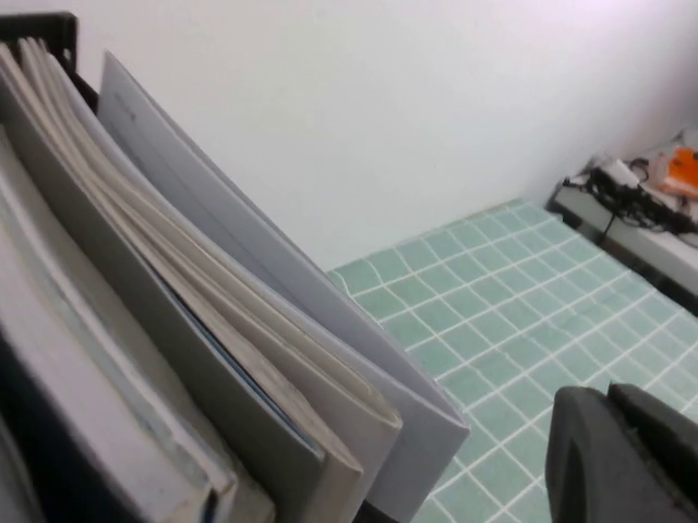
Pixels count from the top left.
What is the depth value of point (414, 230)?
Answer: about 82.1 cm
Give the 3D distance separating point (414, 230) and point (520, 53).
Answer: about 23.4 cm
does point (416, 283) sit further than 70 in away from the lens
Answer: no
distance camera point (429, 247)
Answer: about 84.6 cm
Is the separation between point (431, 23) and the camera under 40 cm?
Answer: no
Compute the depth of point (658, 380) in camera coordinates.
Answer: about 78.1 cm
